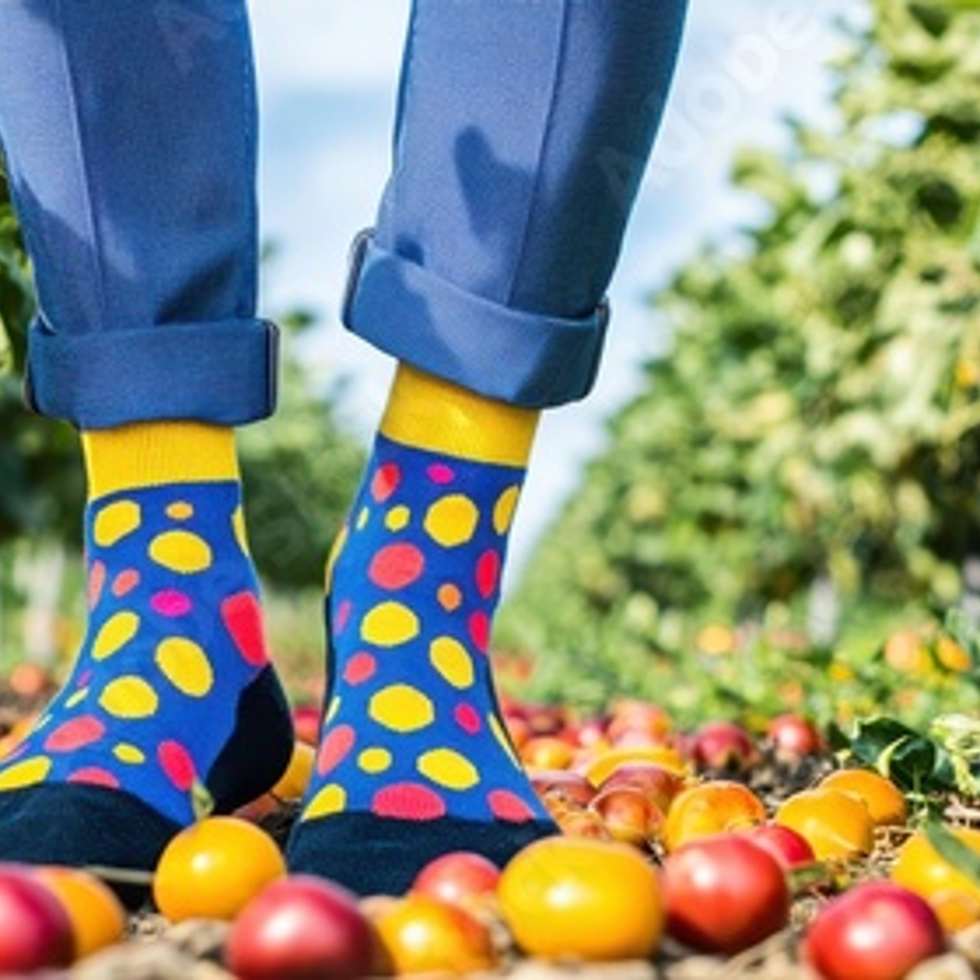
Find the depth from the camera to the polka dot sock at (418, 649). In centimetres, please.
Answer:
181.1 cm or so.
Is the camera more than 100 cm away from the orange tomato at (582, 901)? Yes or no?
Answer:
Yes
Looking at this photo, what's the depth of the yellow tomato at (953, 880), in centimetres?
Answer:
That's 158.5 cm.
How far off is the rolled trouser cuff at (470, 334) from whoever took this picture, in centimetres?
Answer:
Looks like 180.1 cm.
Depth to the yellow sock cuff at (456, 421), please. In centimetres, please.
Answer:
Maybe 182.4 cm.
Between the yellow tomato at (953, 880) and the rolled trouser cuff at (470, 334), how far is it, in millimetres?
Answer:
About 431 mm, straight-line.
